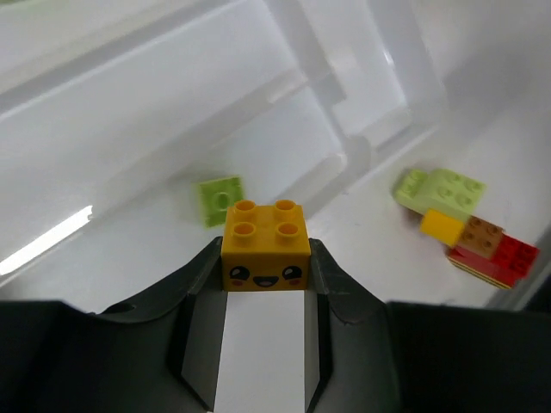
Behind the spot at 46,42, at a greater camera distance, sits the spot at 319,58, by 8.2 cm.
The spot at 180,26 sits 23.2 cm from the camera.
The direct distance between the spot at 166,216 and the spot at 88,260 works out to 5.6 cm.
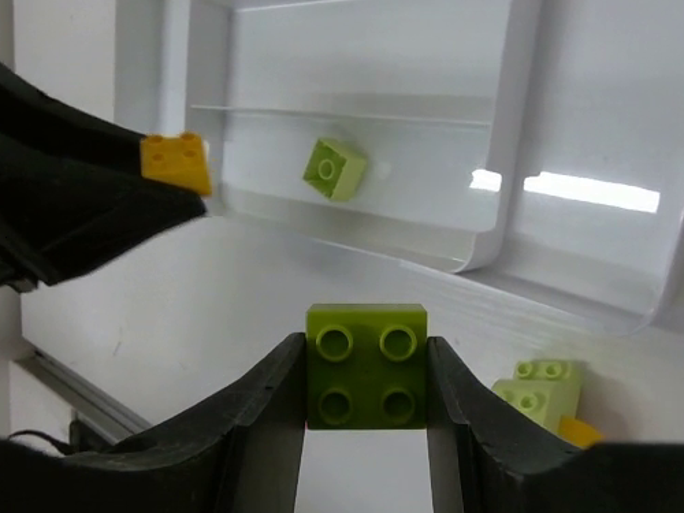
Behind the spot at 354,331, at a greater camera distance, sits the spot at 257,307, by 31.3 cm.
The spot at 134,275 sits 57.7 cm from the camera.
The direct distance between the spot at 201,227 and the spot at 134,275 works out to 13.1 cm.
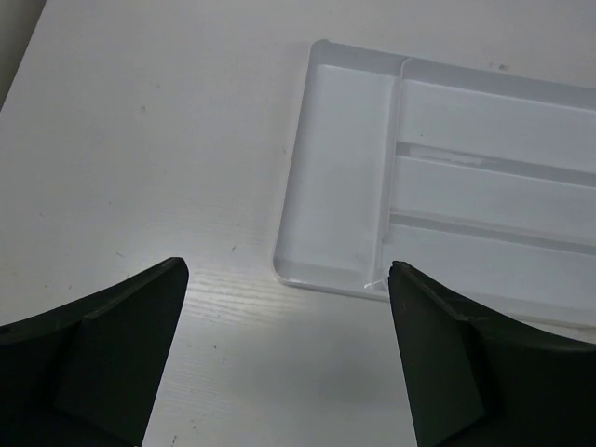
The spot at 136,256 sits 37.3 cm from the camera.
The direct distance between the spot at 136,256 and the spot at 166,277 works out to 27.3 cm.
